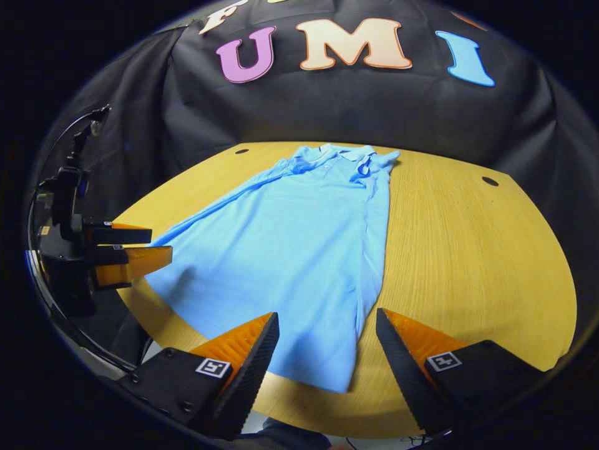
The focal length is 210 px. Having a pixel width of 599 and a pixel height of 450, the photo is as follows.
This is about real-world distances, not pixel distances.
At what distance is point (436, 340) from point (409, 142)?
0.663 metres

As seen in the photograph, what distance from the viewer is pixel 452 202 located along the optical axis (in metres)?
0.305

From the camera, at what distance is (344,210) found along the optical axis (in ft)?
1.054

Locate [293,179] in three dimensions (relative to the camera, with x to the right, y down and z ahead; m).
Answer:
(-0.015, -0.115, 0.437)

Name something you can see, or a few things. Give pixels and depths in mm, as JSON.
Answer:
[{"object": "table", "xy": [473, 262], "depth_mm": 192}]

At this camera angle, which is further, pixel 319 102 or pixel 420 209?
pixel 319 102

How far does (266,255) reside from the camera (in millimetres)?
266

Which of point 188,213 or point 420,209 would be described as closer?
point 420,209

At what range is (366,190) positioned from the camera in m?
0.358

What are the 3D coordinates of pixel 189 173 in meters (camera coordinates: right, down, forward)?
(-0.409, -0.212, 0.630)

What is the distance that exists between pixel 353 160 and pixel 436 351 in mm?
507

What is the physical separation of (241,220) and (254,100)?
24.15 inches

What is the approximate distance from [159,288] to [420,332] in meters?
0.325

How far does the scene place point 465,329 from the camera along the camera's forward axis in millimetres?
129

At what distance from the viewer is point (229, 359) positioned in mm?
76

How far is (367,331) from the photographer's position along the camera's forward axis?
0.163 meters

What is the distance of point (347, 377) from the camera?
12.3 cm

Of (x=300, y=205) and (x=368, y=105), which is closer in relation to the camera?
(x=300, y=205)
